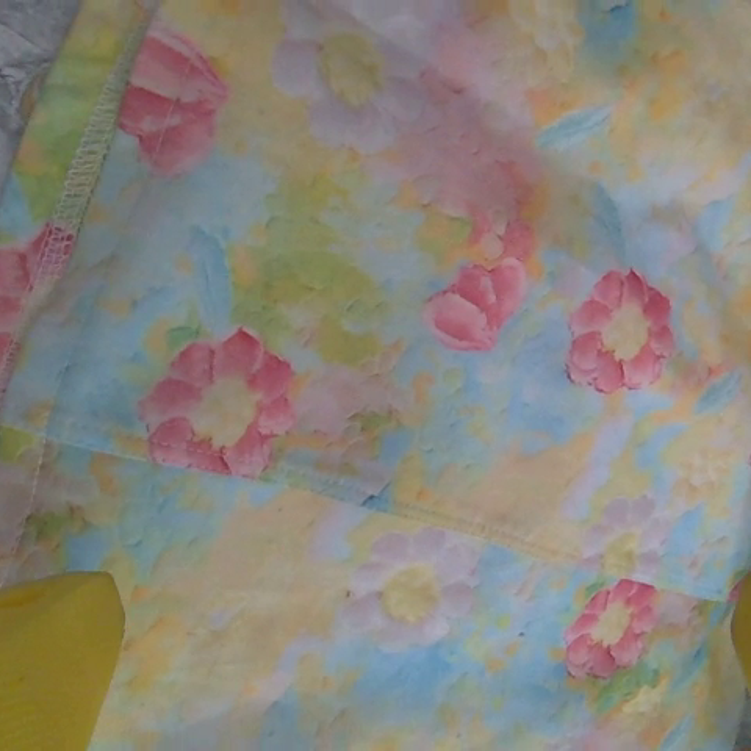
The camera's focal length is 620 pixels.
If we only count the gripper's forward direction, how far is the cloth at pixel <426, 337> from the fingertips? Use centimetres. 12.8
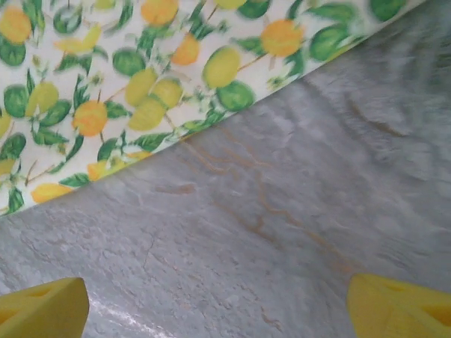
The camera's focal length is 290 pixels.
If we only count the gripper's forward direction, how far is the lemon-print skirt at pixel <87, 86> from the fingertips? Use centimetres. 11.5
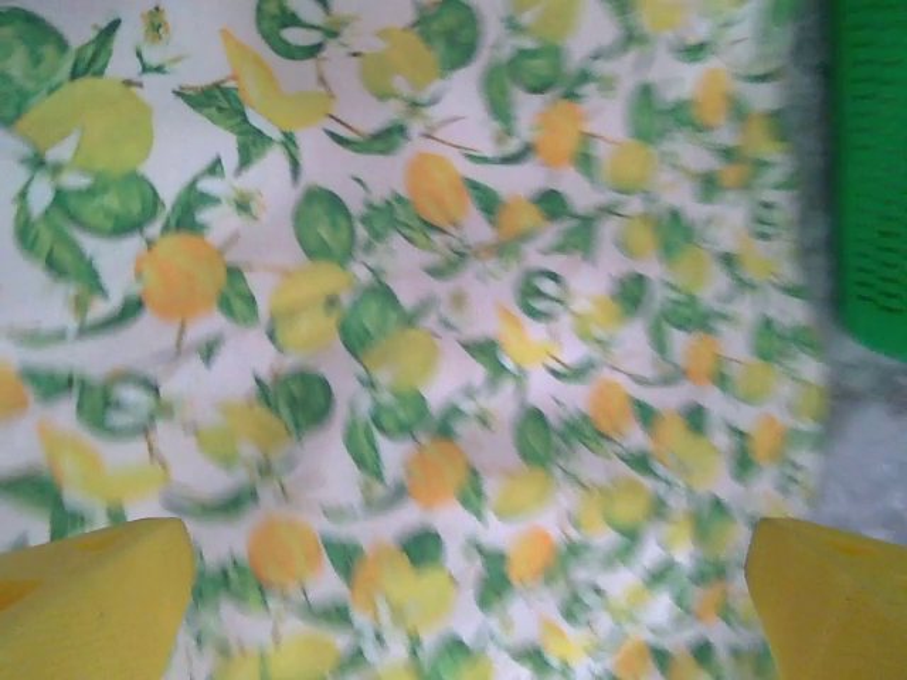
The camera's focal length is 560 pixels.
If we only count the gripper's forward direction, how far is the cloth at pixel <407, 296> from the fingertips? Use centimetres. 10.1
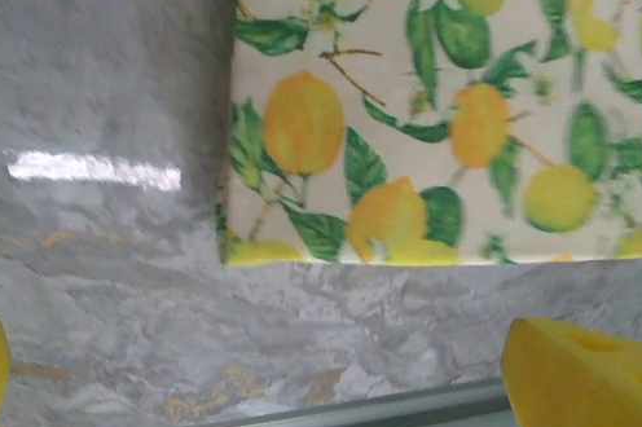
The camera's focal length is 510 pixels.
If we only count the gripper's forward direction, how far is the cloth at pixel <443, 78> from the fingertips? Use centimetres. 6.8
